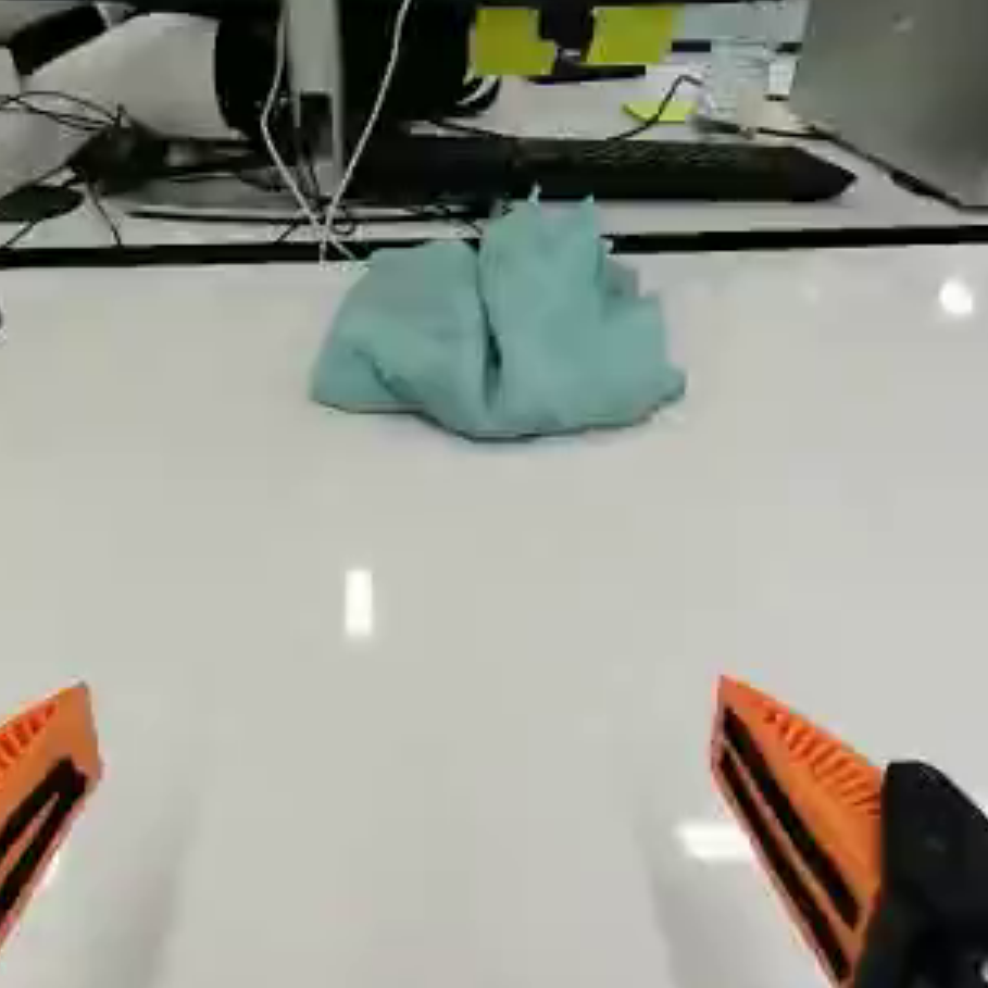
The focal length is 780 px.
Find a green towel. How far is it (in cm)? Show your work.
Pixel: (503, 330)
Edges: (321, 339), (659, 305)
Span in pixels = sqrt((659 - 321)^2 + (339 - 305)^2) = 340 px
True span ≈ 21.4 cm
Depth = focal length * true span / span in pixels = 780 * 21.4 / 340 = 49.1 cm
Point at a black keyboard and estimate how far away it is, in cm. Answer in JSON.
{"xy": [637, 171], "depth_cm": 66.1}
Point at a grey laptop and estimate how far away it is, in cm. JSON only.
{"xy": [943, 24], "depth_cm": 64.4}
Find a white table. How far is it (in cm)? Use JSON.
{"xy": [344, 699], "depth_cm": 29.0}
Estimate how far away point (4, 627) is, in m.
0.314
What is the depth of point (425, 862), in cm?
24.3
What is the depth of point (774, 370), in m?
0.474
